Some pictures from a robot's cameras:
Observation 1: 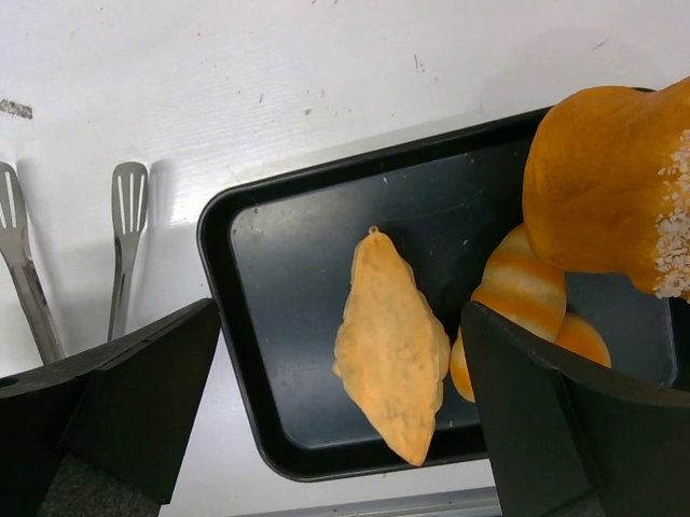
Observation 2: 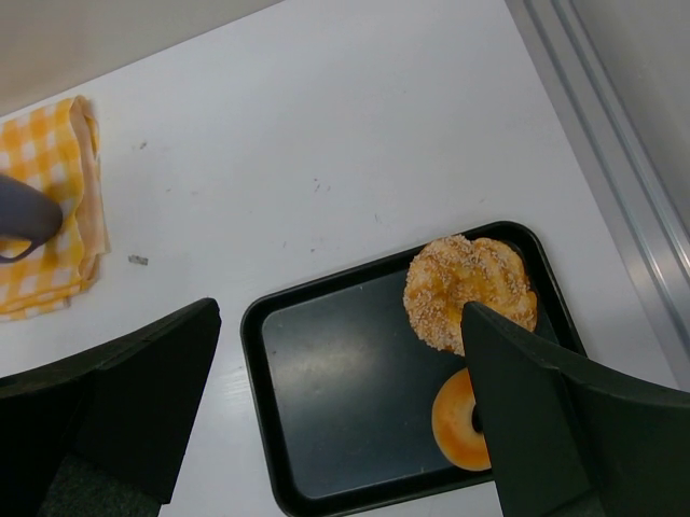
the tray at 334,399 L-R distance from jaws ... left: 1.7 centimetres
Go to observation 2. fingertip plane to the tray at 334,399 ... 9.7 centimetres
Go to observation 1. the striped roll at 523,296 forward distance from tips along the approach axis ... 7.0 centimetres
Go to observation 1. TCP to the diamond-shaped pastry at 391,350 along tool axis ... 5.4 centimetres
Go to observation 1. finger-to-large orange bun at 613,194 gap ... 14.2 centimetres
